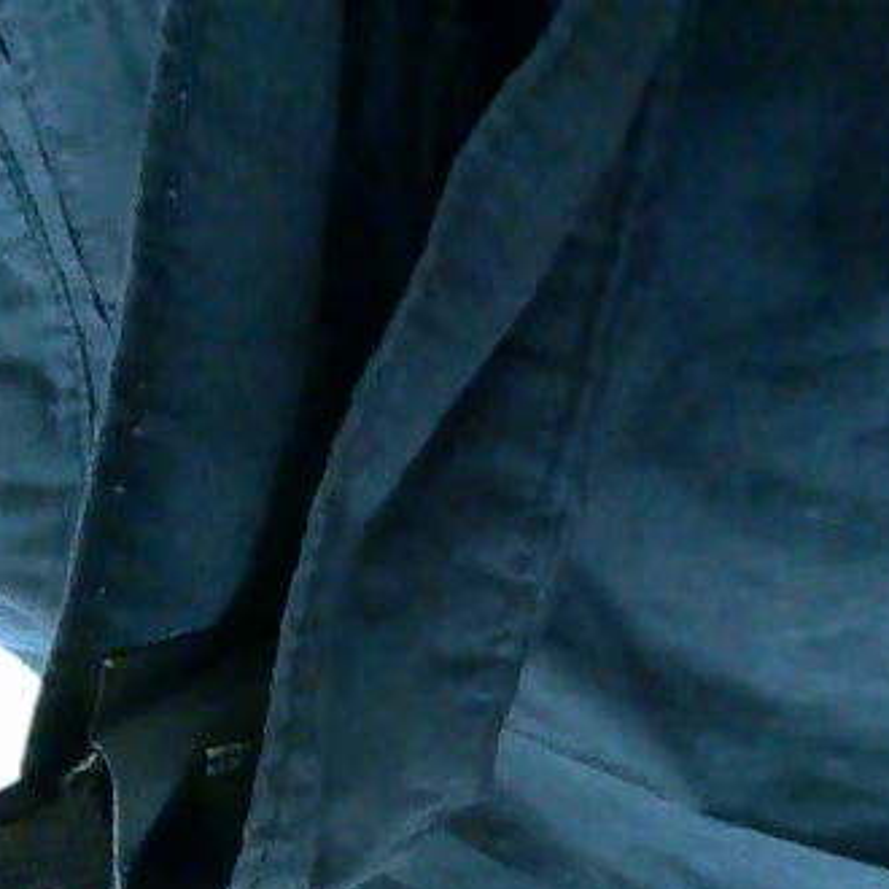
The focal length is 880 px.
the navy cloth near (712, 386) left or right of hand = right
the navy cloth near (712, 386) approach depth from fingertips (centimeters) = 7.0
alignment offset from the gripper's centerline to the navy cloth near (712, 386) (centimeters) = right: 3.1, then up: 2.4
